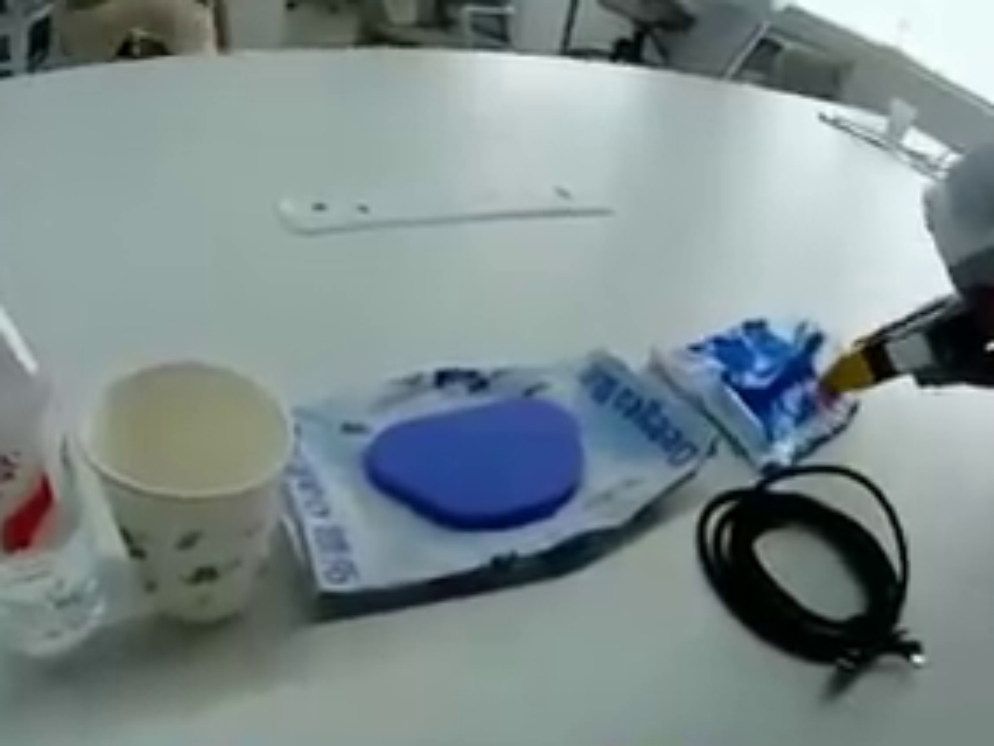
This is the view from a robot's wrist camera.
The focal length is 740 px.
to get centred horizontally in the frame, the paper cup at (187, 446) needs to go right.
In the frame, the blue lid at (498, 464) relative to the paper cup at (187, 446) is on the right.
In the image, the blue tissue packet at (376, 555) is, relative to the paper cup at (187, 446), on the right.
